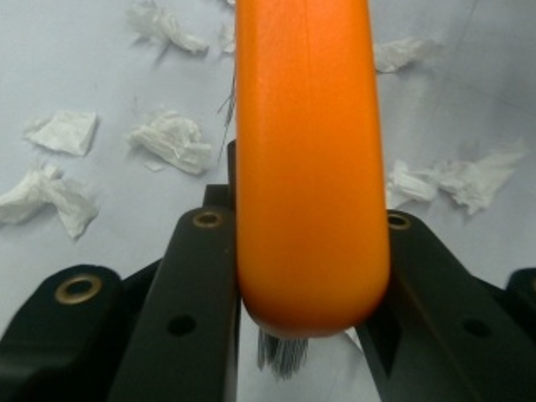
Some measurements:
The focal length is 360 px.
The distance from the camera to the paper at [62, 133] comes out to 219 millimetres.
A ruler laid along the paper at [62, 133] would read about 42 millimetres.
The orange handle lies at roughly 68 millimetres from the camera.
Straight-line distance, the orange handle at [312, 213] to the paper at [62, 133]: 202 millimetres.
